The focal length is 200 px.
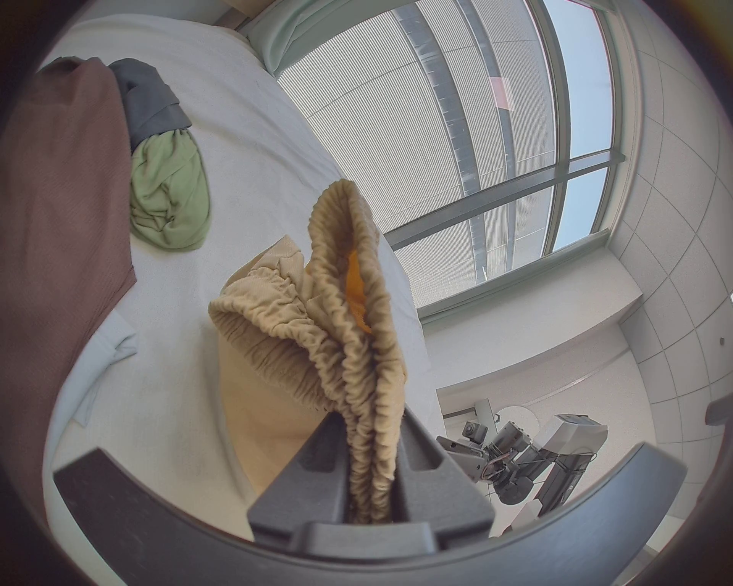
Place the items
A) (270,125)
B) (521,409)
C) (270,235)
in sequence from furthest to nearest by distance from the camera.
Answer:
(521,409) > (270,125) > (270,235)

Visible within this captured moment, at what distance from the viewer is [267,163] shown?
1.091 ft

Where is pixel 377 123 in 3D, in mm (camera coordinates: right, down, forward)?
(60, -913, 862)

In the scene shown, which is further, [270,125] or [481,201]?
[481,201]

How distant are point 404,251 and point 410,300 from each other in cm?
44.7

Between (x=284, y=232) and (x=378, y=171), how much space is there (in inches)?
40.72

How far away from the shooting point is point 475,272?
1.852m

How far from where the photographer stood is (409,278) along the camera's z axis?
5.917 feet

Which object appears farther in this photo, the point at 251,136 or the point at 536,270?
the point at 536,270

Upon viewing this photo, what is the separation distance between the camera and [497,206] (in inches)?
48.01

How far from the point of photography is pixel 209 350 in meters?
0.156

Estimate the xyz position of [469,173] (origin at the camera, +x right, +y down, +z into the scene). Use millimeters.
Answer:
(718, -837, 1157)

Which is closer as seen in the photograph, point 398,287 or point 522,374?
point 398,287

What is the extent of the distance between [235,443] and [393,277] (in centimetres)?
100.9

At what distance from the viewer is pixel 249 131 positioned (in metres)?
0.299

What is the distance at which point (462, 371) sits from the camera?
1.784 m

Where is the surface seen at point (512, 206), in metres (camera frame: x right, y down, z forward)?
(1.178, -0.697, 1.290)

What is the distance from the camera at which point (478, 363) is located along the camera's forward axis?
1741 mm

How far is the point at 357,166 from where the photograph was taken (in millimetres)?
1065

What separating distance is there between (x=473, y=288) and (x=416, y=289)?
0.597 m

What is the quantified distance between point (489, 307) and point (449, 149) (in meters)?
1.568

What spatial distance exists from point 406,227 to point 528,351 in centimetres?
166.4

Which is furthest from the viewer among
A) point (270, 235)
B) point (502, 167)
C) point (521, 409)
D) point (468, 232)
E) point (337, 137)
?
point (521, 409)
